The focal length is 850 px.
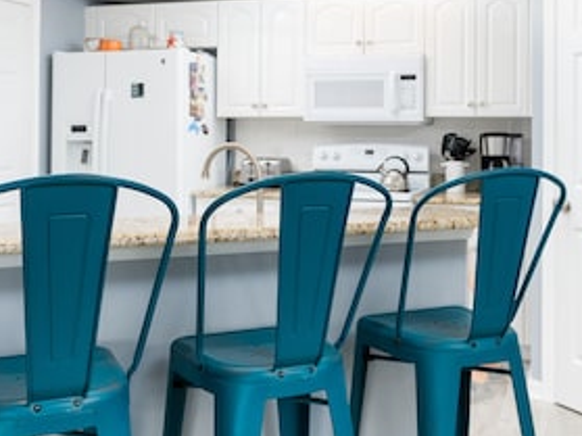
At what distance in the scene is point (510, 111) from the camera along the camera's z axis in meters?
4.72

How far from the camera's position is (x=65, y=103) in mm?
5059

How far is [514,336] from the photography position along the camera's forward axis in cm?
211

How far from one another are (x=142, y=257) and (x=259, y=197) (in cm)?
34

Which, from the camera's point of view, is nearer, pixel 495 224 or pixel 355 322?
pixel 495 224

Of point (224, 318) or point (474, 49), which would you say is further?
point (474, 49)

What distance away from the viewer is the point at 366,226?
2.19 meters

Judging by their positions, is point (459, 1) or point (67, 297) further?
point (459, 1)

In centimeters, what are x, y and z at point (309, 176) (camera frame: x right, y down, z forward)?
(4, -8, 170)

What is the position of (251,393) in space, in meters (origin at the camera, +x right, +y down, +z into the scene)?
(-0.08, 0.36, 1.79)

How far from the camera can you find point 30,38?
4.96 metres

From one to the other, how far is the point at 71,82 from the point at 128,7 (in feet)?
2.30

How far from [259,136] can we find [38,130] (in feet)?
4.65

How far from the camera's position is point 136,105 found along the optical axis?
4.92m

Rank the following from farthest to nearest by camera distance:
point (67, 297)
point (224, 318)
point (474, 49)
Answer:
point (474, 49)
point (224, 318)
point (67, 297)

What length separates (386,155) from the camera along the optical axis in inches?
205

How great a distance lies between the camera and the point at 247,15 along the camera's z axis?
526 cm

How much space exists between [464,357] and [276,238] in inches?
21.0

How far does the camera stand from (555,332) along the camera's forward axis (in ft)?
12.8

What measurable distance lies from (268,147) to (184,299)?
3534 millimetres

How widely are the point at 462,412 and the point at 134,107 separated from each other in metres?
3.13

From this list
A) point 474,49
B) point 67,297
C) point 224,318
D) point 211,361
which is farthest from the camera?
point 474,49

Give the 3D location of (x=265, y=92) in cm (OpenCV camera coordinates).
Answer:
(-16, -79, 527)
